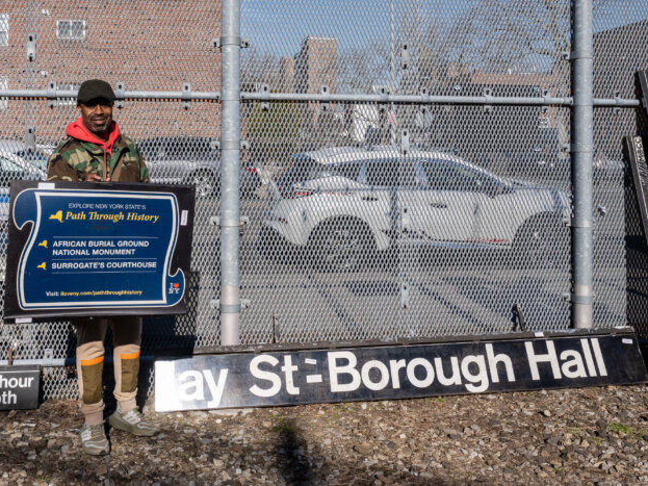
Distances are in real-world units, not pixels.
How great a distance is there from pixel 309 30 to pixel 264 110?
662mm

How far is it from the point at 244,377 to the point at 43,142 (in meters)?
2.11

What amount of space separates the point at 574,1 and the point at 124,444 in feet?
14.8

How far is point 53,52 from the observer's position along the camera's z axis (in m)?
4.58

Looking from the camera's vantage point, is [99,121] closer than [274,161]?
Yes

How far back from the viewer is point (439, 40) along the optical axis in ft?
16.9

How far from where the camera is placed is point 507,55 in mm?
5285

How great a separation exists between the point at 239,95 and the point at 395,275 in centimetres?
177

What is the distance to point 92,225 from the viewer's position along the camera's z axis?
4137 mm

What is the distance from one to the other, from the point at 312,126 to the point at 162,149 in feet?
3.49

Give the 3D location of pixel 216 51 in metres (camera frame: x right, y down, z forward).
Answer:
(-0.75, -1.33, 4.79)

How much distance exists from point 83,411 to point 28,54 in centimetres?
235

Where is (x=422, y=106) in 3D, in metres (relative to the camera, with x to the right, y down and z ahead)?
(0.73, -1.01, 5.09)

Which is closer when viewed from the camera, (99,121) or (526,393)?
(99,121)

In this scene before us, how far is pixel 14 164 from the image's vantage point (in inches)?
184

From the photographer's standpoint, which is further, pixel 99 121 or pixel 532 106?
pixel 532 106

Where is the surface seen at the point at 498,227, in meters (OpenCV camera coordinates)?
(1.36, -0.12, 5.36)

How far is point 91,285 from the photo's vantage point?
13.6 feet

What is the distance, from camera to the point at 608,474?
3.94 meters

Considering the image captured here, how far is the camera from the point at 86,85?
4.01m

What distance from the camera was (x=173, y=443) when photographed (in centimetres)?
422
